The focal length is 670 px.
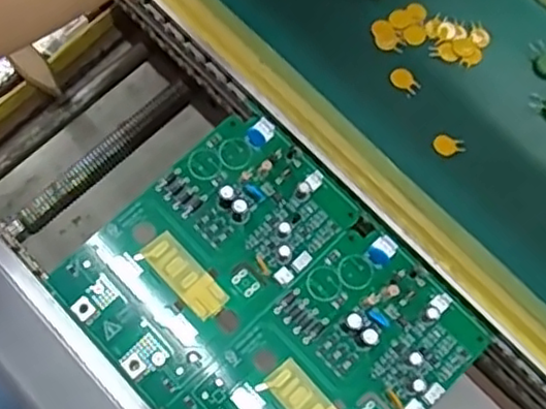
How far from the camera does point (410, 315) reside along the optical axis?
380 mm

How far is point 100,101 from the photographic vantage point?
1.632 ft

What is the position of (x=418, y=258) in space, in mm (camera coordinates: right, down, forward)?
(82, 31, 391)

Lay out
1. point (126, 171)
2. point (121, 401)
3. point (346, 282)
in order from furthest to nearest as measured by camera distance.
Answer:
point (126, 171)
point (346, 282)
point (121, 401)

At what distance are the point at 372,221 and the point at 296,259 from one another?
5.2cm

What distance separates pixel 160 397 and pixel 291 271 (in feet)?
0.322

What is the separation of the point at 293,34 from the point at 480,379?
0.252 m

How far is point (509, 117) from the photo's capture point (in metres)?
0.414

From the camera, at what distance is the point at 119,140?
46.6cm

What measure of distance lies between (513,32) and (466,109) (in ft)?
0.212

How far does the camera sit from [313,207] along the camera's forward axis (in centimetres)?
39.5

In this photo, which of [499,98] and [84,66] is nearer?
[499,98]

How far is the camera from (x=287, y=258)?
379 mm

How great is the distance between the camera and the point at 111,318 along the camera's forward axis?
1.202 ft

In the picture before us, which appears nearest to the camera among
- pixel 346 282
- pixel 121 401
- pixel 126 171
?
pixel 121 401

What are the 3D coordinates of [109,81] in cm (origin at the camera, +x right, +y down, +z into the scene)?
(-11.8, -8.9, 48.0)

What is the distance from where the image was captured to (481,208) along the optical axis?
39.3 centimetres

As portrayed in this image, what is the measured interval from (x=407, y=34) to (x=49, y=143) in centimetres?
26.0

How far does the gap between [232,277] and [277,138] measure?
0.086 m

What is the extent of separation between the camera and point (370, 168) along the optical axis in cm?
39.0

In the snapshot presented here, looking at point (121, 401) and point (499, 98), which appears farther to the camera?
point (499, 98)

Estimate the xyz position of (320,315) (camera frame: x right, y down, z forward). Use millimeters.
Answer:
(26, 61, 378)

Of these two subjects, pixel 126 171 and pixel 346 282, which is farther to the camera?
pixel 126 171
